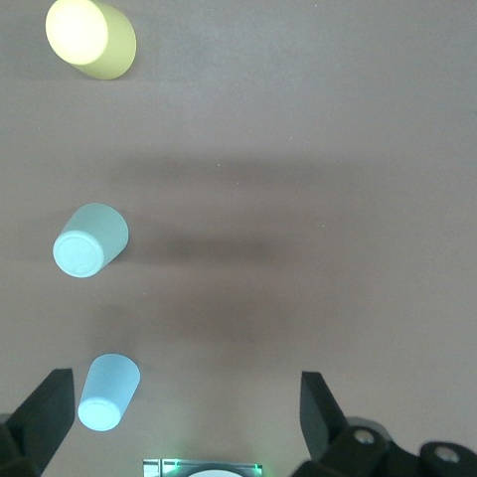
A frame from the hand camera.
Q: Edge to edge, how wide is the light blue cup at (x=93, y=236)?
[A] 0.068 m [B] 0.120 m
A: [A]
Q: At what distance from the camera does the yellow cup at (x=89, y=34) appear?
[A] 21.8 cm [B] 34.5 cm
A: [B]
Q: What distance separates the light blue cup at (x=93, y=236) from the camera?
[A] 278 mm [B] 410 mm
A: [B]
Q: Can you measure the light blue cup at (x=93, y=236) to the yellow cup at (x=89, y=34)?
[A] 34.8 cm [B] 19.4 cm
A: [B]
